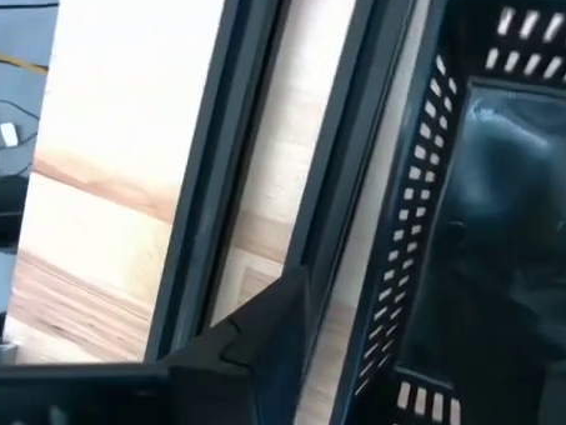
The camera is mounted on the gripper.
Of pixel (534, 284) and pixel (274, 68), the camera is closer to pixel (534, 284).
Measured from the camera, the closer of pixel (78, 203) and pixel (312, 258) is pixel (312, 258).
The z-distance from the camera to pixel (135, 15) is 21.1 centimetres.
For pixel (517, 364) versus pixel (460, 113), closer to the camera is pixel (517, 364).
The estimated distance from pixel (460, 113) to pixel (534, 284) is 7.5 centimetres.
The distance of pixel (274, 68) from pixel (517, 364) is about 15.9 centimetres.
